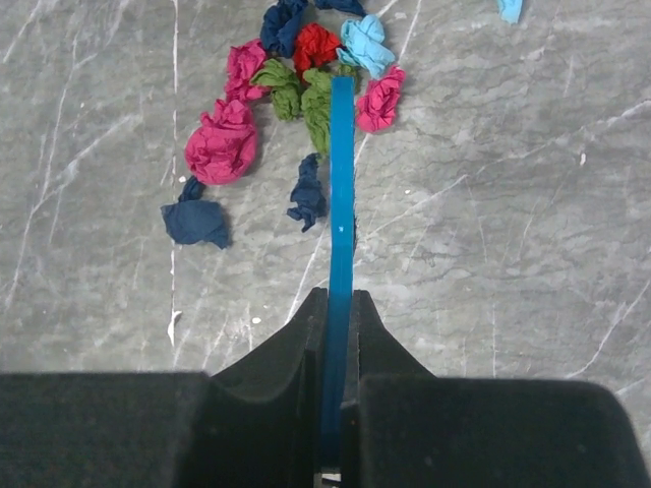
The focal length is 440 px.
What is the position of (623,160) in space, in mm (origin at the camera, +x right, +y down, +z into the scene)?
(212, -60, 297)

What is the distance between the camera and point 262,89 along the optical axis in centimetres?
35.5

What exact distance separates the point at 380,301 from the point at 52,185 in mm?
342

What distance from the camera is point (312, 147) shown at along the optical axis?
0.367 metres

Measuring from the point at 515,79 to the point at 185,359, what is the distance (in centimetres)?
36.8

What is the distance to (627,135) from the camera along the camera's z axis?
0.968ft

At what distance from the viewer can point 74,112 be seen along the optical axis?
0.436 m

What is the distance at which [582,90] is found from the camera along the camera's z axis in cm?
30.2

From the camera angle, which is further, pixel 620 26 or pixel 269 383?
pixel 620 26

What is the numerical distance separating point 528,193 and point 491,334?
0.111m

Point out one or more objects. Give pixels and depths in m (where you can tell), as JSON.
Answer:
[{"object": "thin blue brush", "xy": [340, 183]}, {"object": "table", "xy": [581, 254], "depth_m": 0.310}]

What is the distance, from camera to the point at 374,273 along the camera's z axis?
35.8 centimetres

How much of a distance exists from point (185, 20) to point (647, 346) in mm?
455

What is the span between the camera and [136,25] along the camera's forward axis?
0.408 metres

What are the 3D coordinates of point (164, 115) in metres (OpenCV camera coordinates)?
(-0.144, -0.116, 0.406)

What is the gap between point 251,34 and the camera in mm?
375

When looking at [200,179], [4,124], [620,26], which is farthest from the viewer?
[4,124]

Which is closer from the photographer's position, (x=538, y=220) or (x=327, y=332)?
(x=327, y=332)
